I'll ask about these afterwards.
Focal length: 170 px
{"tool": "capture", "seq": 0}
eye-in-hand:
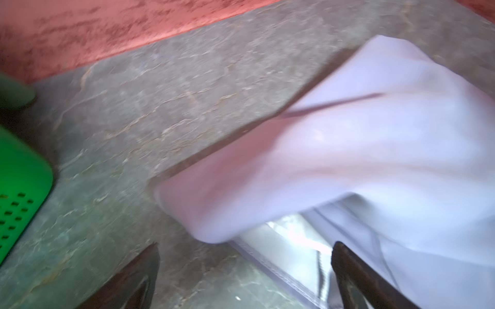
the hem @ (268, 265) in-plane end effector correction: 0.021 m right, 0.073 m down
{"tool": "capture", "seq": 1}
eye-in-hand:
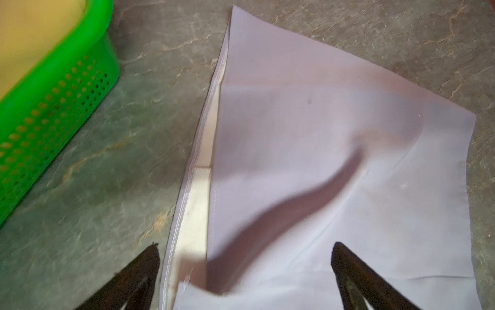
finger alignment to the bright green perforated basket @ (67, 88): 0.159 m left, 0.067 m up
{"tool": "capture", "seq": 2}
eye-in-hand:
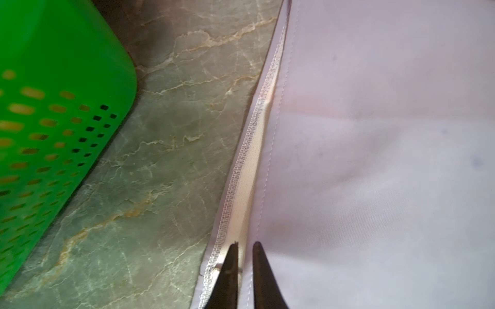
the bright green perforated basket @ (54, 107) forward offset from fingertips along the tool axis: 0.016 m
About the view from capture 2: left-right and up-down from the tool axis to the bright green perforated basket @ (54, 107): 0.086 m left, 0.070 m up
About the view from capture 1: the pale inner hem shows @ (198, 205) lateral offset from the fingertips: 0.057 m left
